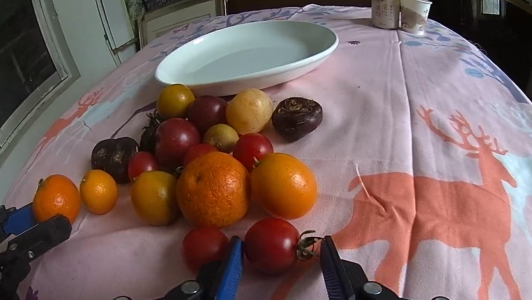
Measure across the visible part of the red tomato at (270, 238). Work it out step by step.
Real size ≈ 3.0 cm
Edges: (268, 274), (272, 217)
Size in the image = √((272 - 268)² + (274 - 217)²) = 57 px
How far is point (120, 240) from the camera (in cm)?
14.2
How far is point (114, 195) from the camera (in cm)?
16.6
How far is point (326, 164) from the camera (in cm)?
17.1
